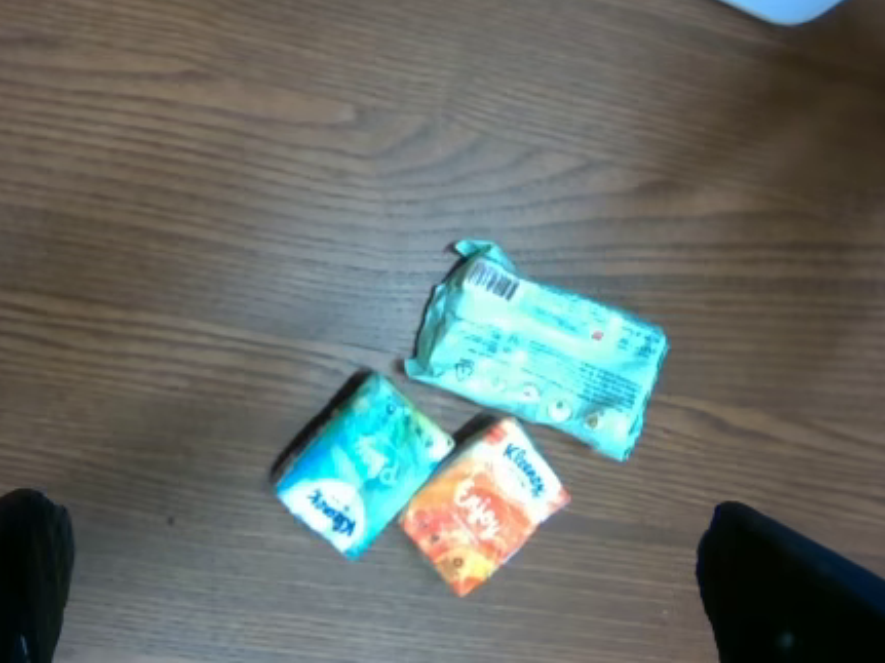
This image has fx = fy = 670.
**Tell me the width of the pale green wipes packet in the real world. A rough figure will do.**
approx. 6 cm

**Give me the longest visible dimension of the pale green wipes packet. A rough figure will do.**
approx. 12 cm

